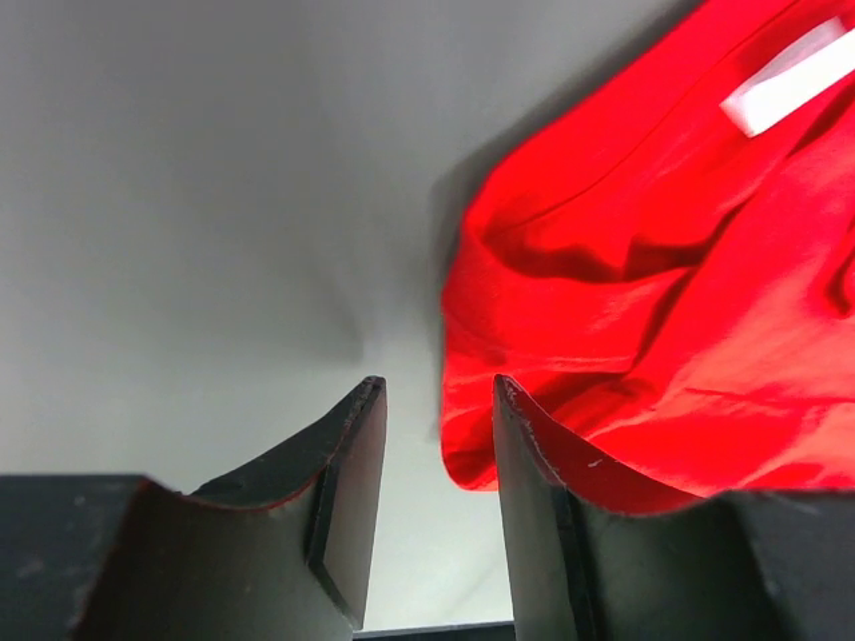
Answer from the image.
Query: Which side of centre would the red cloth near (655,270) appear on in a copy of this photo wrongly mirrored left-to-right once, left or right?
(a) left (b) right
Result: a
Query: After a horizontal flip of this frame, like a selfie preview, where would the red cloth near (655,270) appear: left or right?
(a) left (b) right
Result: a
